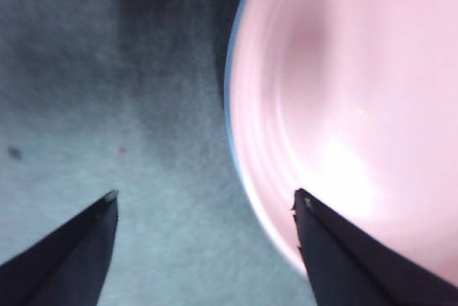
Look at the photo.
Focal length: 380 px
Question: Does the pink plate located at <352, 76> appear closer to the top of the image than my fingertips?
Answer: yes

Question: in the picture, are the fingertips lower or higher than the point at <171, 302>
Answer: higher

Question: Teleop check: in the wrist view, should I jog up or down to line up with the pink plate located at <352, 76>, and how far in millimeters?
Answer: up: 22 mm

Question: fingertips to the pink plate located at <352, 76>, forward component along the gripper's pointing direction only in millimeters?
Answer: approximately 73 mm

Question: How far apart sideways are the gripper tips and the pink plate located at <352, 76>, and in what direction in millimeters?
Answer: right: 69 mm

